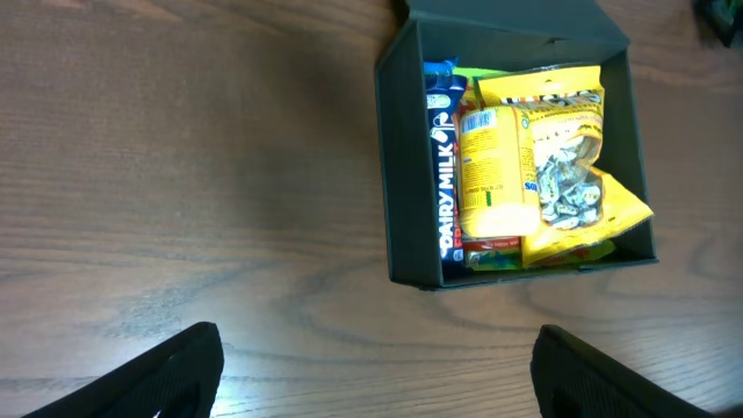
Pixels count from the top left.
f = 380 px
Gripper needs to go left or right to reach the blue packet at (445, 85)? right
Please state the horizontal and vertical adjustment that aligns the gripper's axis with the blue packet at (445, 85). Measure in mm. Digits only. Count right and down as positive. [51, -33]
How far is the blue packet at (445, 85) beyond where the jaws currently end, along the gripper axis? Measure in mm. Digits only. 214
